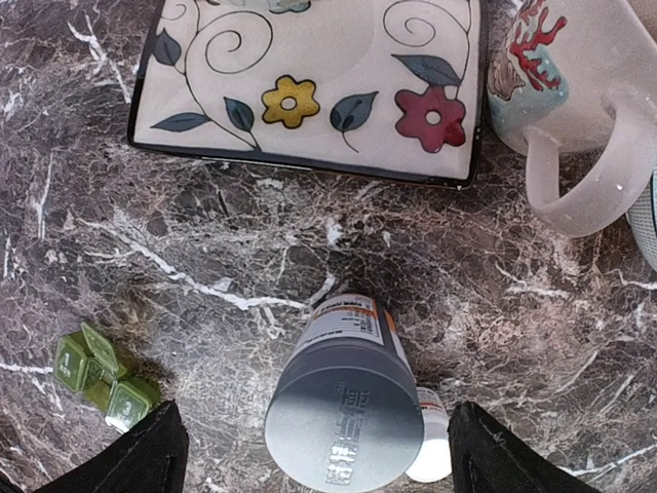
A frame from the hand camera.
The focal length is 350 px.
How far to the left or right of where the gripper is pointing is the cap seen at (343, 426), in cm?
right by 0.7cm
